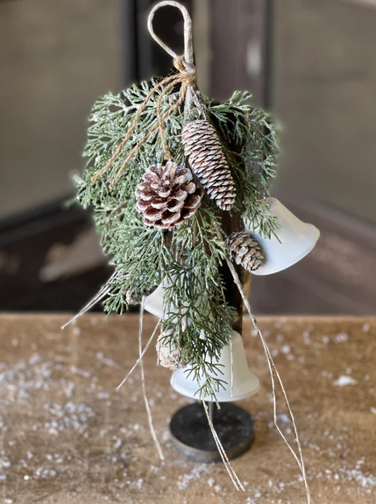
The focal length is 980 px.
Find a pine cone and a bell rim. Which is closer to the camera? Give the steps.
Pine cone: pixel (209, 162), depth ≈ 75.2 cm
Bell rim: pixel (217, 397), depth ≈ 84.7 cm
Compare the depths: 75.2 < 84.7
Answer: pine cone
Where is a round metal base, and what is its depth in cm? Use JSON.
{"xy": [202, 434], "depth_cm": 92.1}
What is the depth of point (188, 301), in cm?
79.3
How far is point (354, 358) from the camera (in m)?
1.05
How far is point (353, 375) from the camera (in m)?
1.02
